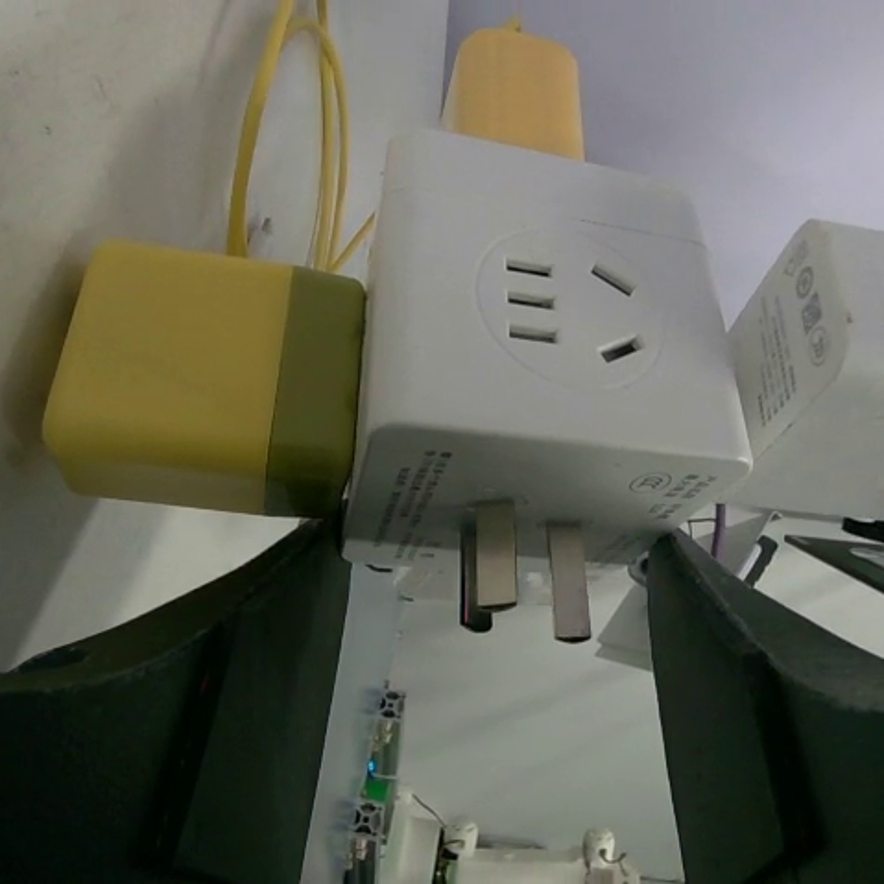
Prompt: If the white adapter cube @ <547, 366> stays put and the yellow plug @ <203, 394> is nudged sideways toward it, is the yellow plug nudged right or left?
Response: right

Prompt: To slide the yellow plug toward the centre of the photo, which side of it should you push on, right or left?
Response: left

